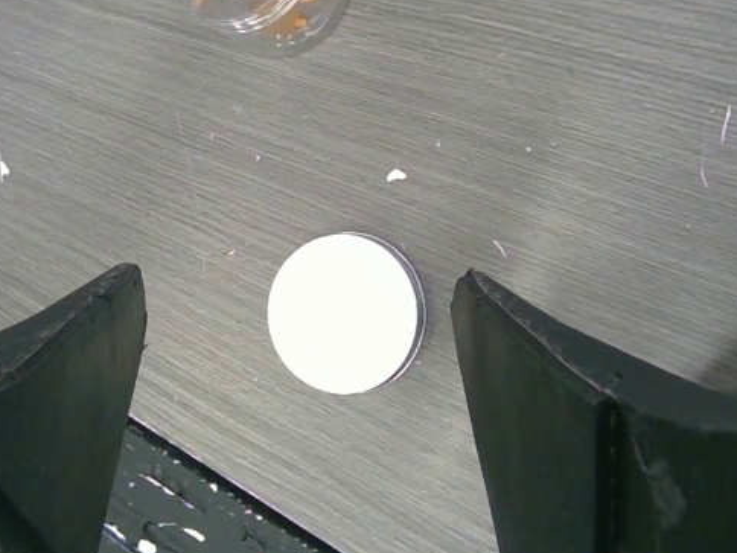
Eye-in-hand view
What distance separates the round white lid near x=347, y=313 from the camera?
339 millimeters

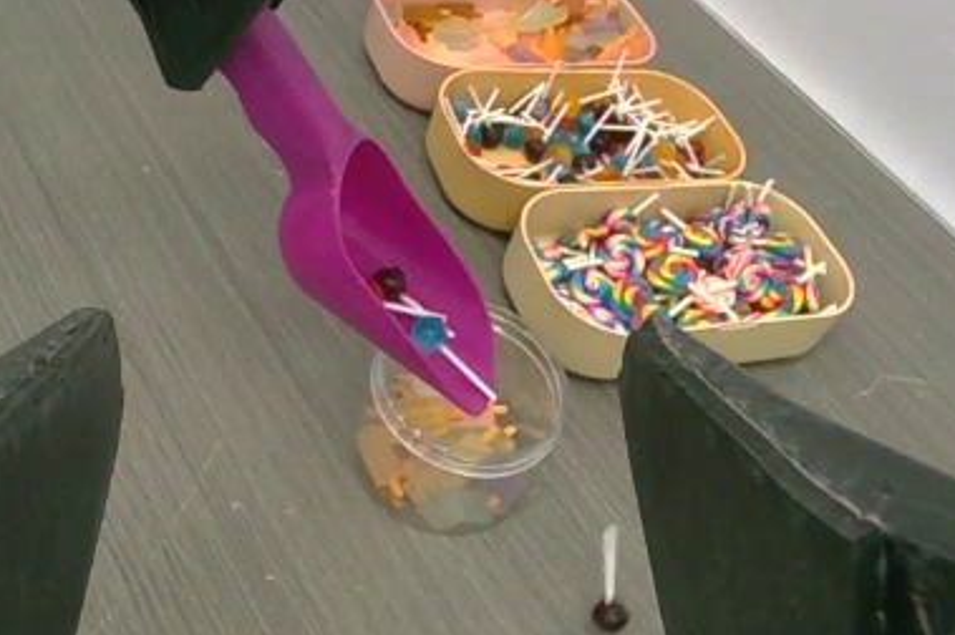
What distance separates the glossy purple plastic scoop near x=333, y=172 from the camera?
368 millimeters

